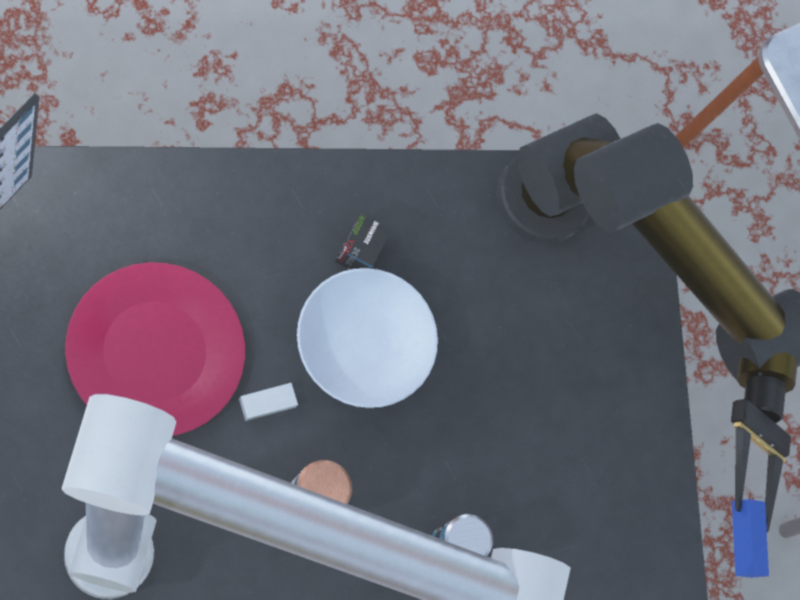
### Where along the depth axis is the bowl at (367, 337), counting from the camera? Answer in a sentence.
Its depth is about 2.81m.

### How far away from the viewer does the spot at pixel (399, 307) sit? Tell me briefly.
2.82m.

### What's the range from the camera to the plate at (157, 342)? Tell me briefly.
2.75m, roughly.

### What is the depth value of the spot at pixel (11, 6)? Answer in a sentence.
That's 3.51m.

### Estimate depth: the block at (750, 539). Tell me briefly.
About 2.70m from the camera.

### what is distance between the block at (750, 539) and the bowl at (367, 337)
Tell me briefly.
Around 0.60m.

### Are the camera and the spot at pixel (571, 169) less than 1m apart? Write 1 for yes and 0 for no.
0

